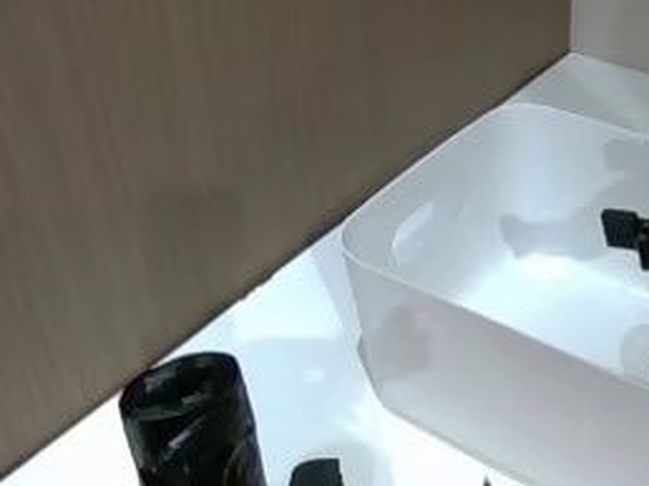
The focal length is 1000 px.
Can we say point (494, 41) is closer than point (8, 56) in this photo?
No

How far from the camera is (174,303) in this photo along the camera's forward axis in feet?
2.15

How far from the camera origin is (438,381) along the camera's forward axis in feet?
1.78

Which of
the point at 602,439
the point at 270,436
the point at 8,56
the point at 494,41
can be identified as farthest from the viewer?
the point at 494,41

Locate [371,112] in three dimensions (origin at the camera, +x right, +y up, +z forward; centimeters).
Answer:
(3.5, 9.7, 73.9)

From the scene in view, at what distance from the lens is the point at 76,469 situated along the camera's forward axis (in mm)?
600

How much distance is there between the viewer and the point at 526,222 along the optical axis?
0.68 meters

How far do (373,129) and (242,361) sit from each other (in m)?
0.21

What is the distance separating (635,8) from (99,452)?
58.8cm

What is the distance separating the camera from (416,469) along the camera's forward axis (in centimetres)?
56.1

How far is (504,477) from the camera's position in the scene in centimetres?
54.7

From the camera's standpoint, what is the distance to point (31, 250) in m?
0.56

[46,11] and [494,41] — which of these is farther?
[494,41]

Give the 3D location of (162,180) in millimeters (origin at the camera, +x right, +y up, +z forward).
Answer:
(-93, 38, 608)

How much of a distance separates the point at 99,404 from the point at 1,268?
4.95 inches

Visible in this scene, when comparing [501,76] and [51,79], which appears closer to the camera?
[51,79]

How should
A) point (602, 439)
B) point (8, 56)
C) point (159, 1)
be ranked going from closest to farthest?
1. point (602, 439)
2. point (8, 56)
3. point (159, 1)

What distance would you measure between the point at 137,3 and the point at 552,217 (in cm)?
30.4

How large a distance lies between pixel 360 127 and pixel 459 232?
0.13 metres

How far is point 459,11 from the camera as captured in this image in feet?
2.56

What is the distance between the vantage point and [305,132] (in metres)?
0.69

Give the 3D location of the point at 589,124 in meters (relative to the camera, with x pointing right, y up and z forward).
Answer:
(0.168, 0.075, 0.613)

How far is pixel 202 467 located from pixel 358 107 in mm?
387
